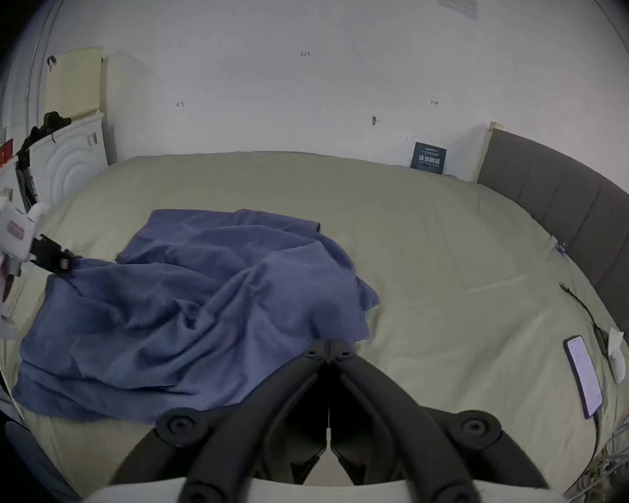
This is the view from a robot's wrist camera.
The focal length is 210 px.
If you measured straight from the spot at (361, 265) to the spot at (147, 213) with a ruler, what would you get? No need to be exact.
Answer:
approximately 466 mm
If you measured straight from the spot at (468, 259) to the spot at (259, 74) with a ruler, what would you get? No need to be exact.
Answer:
approximately 1041 mm
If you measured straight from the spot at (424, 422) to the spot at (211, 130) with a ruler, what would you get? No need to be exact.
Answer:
approximately 1188 mm
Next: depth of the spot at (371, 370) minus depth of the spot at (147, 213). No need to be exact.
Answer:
approximately -309 mm
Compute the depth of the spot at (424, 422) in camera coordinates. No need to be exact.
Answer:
approximately 43 mm
